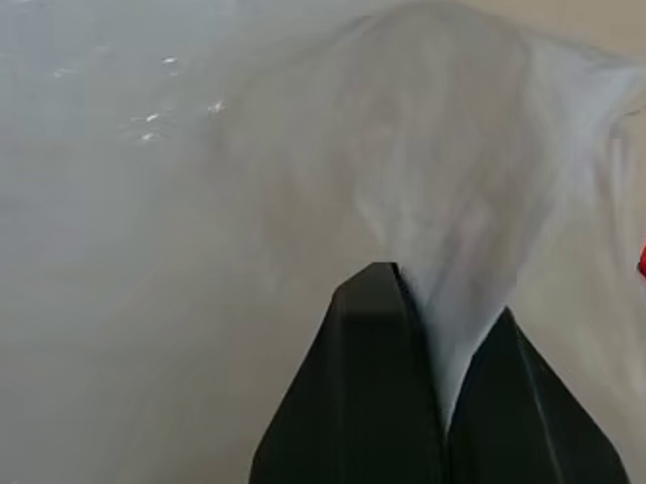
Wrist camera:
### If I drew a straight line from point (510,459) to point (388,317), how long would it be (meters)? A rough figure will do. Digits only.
0.02

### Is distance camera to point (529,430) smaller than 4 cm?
no

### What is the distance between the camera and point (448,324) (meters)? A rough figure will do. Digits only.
0.07

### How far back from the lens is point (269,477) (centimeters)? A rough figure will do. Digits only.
6

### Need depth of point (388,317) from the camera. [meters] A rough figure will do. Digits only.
0.07

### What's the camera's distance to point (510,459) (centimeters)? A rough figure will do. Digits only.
6

